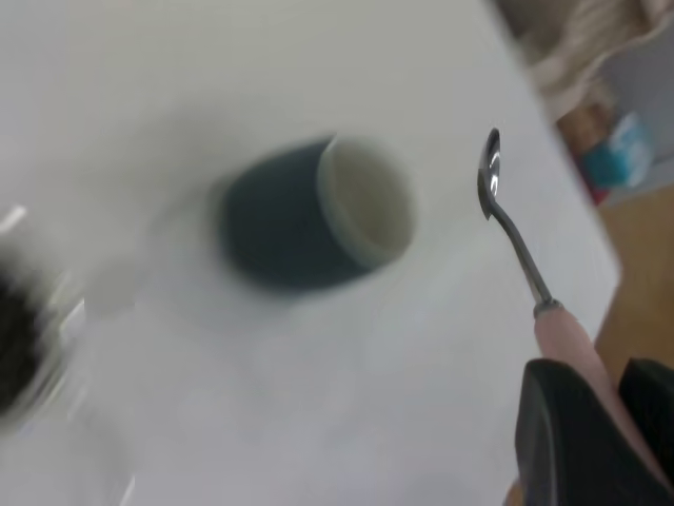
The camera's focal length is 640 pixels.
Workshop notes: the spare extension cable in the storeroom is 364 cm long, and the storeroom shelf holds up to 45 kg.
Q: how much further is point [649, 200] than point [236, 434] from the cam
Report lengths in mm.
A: 1363 millimeters
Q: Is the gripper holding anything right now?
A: Yes, it is holding a small metal spoon by its pink handle.
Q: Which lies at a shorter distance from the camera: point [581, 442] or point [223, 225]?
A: point [581, 442]
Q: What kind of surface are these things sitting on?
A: A white tabletop
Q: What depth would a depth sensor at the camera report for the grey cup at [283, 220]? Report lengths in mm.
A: 342 millimeters
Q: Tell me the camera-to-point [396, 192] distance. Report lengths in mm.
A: 375 millimeters
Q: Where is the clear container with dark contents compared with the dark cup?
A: The clear container is to the left of the dark cup, on the same white surface.
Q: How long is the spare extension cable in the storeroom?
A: 364 cm
